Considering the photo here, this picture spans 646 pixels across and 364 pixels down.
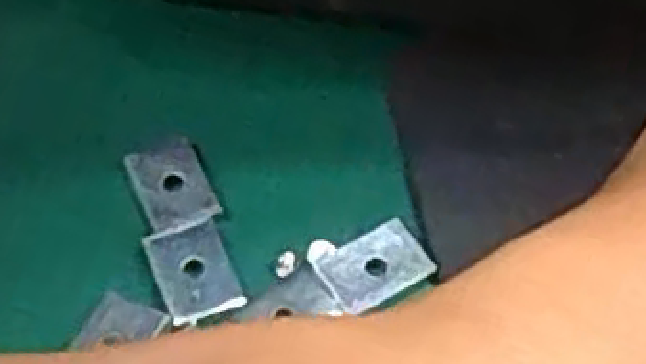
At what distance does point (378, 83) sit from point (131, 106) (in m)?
0.073

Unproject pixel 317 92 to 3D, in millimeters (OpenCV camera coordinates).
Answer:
(-2, -26, 349)

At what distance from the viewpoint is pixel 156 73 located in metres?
0.354

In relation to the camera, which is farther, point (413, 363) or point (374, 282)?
point (374, 282)

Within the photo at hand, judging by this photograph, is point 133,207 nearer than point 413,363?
No

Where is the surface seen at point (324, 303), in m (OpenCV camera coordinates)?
(0.000, 0.032, 0.317)

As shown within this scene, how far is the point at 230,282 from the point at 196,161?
39 mm

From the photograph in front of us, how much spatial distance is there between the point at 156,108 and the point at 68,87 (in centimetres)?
3.0

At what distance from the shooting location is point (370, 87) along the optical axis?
35.0 cm

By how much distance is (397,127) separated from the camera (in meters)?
0.344

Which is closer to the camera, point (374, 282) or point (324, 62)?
point (374, 282)

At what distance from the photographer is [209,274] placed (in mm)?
319

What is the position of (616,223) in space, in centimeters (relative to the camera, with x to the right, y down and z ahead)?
(4.7, 0.7, 19.4)

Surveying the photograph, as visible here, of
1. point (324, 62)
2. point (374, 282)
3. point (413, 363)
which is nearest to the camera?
point (413, 363)

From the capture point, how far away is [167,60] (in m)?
0.356

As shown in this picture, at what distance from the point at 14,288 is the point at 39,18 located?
0.306 ft

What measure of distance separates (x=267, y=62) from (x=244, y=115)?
2.0 centimetres

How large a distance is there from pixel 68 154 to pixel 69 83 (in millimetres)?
25

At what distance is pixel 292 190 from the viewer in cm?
33.5

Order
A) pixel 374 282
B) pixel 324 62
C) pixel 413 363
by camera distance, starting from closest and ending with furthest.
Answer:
pixel 413 363
pixel 374 282
pixel 324 62

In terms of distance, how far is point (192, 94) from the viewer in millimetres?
349

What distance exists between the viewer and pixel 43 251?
0.326 metres

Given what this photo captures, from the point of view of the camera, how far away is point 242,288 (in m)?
0.318
